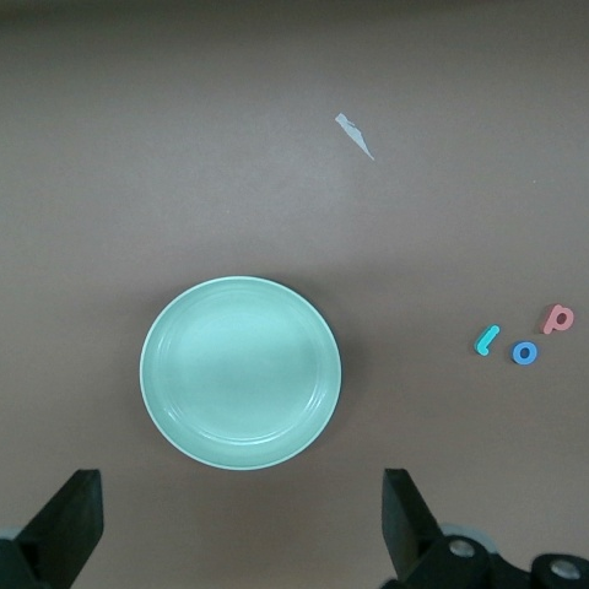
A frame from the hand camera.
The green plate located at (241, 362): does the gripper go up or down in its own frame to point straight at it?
down
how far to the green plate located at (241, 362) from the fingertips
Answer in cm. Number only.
32.3
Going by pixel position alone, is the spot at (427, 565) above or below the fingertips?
below
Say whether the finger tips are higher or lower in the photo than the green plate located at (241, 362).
lower
